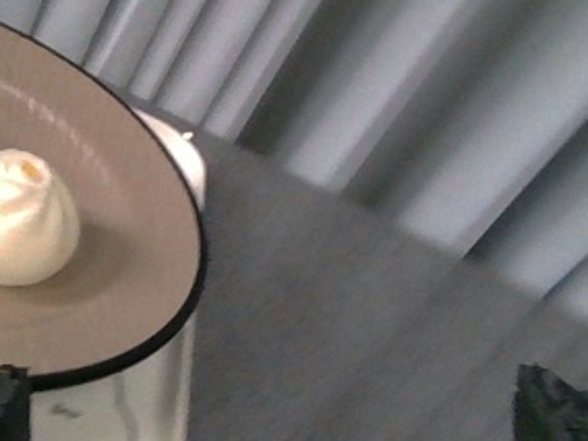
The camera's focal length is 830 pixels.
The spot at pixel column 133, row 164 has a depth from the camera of 38.6 centimeters.
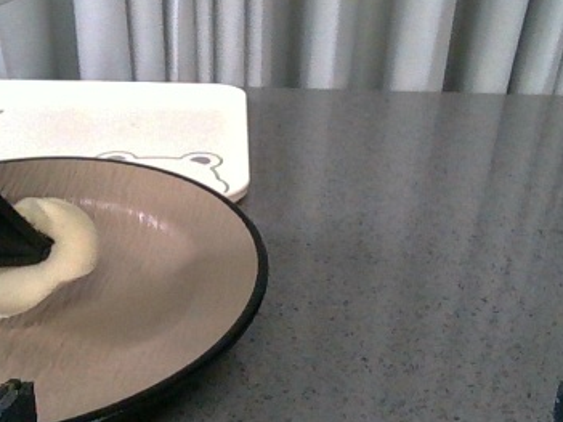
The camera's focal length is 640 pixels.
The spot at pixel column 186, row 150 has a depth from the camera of 53.5 centimeters.
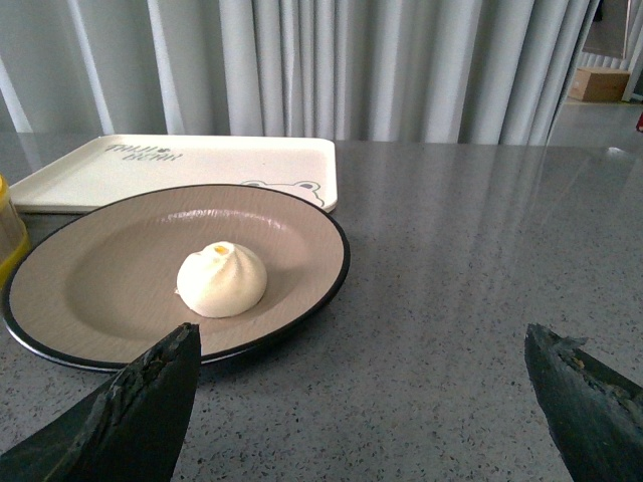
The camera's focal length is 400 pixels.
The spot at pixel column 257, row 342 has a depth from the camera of 20.7 centimeters.
